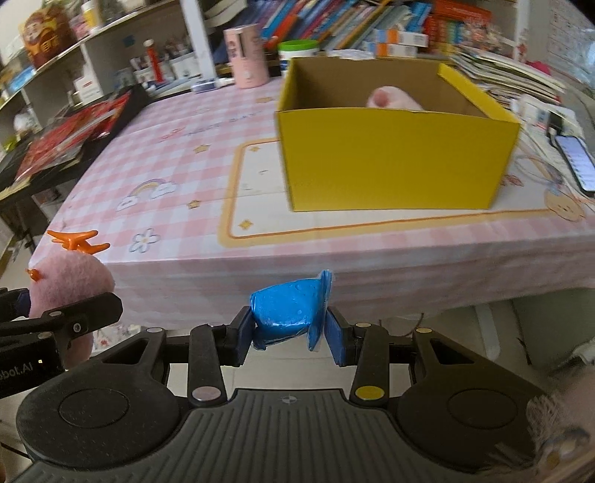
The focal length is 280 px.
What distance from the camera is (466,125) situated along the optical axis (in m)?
0.192

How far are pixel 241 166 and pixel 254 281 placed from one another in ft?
0.556

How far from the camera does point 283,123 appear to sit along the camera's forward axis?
0.703 feet

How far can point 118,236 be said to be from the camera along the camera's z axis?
317 millimetres

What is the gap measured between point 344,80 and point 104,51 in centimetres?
89.0

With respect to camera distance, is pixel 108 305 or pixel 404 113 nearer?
pixel 108 305

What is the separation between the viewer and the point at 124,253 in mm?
296

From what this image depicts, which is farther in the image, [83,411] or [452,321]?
[452,321]

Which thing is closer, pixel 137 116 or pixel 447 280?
pixel 447 280

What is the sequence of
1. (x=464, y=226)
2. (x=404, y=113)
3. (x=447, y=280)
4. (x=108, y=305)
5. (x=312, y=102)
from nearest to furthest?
1. (x=108, y=305)
2. (x=404, y=113)
3. (x=464, y=226)
4. (x=447, y=280)
5. (x=312, y=102)

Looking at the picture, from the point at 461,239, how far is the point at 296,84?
294 mm

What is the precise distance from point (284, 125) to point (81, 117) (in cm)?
77.3

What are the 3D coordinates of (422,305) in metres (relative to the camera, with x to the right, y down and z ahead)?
(0.179, 0.077, 0.333)

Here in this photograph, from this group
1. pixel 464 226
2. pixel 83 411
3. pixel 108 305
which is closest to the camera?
pixel 83 411

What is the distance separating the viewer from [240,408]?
0.052 m

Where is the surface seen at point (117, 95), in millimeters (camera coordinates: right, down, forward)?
(-466, -418, 575)

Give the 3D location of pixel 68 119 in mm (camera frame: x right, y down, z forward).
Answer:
(-685, -400, 600)

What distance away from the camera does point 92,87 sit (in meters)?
0.672

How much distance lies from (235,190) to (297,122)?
14.9 centimetres

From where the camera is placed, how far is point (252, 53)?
527 millimetres

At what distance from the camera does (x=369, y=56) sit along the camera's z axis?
1.769ft

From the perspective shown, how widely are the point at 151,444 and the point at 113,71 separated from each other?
1116mm

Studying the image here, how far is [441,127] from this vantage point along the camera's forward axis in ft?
0.650
